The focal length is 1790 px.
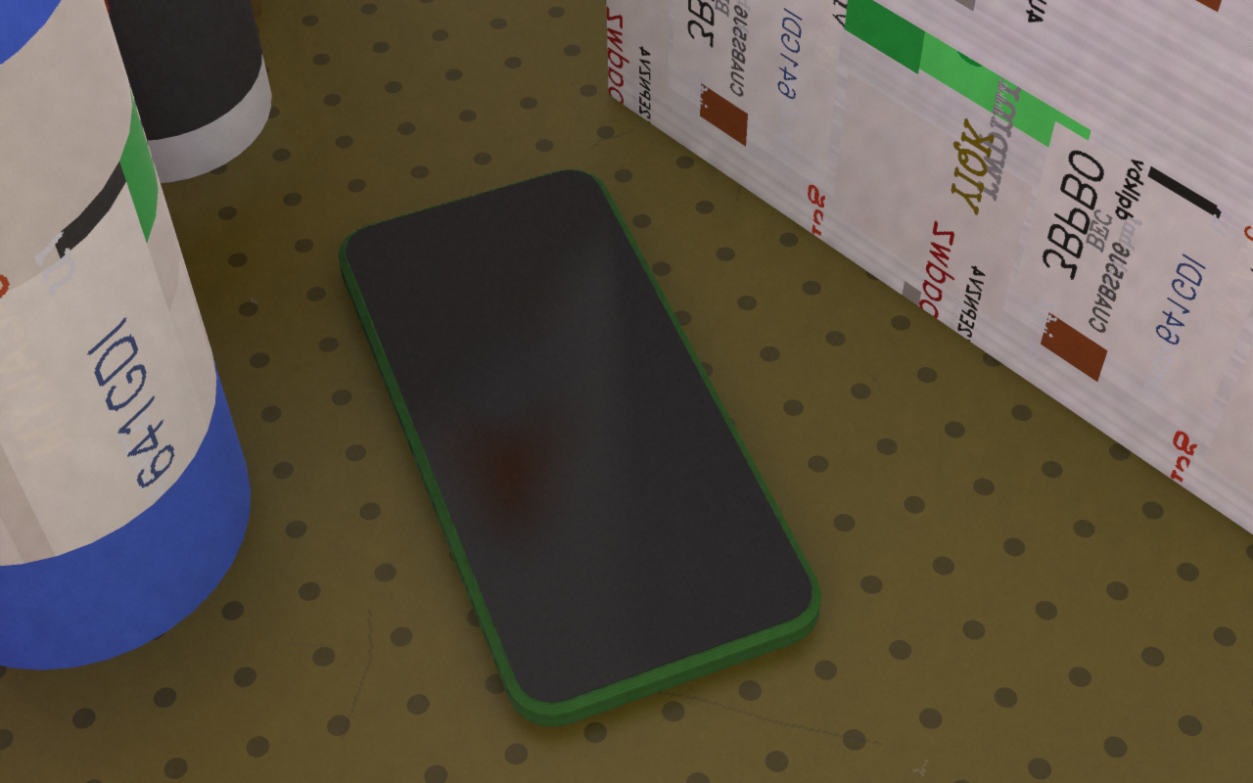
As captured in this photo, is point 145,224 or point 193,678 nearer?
point 145,224

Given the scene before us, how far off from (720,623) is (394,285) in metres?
0.118

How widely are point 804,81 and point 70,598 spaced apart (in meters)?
0.194

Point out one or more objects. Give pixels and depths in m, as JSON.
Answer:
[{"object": "phone", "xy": [574, 448], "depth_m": 0.391}]

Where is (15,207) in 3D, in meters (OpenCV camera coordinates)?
(-0.094, -0.028, 0.276)

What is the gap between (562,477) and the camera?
386mm

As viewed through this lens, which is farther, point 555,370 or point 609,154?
point 609,154

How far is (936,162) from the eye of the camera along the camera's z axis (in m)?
0.389

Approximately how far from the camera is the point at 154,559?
355 mm

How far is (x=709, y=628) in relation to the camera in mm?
363

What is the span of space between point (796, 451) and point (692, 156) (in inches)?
3.76

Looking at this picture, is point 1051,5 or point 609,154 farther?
point 609,154

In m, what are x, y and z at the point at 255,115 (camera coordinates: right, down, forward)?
(-0.095, -0.071, 0.458)

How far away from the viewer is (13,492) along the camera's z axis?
0.320 metres

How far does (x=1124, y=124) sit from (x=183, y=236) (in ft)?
0.748

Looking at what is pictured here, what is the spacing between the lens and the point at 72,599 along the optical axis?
0.350 m

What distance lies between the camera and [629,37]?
17.60 inches

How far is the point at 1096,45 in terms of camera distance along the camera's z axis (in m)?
0.335
